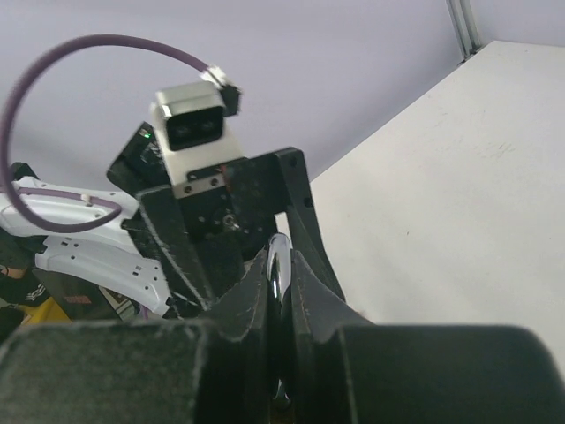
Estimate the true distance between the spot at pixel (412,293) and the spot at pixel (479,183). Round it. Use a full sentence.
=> A string stretched from the spot at pixel (412,293) to the spot at pixel (479,183) would measure 21 cm.
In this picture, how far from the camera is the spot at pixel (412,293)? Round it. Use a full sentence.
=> Measured from the camera, the spot at pixel (412,293) is 47 cm away.
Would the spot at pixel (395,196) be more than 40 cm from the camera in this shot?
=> Yes.
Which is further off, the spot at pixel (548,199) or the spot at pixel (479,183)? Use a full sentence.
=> Of the spot at pixel (548,199) and the spot at pixel (479,183), the camera is farther from the spot at pixel (479,183).
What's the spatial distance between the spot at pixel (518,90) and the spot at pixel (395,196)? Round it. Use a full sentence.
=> The actual distance between the spot at pixel (518,90) and the spot at pixel (395,196) is close to 28 cm.
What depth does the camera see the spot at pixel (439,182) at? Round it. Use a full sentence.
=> Relative to the camera, the spot at pixel (439,182) sits at a depth of 57 cm.
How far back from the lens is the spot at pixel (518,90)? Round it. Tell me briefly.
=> The depth of the spot at pixel (518,90) is 60 cm.
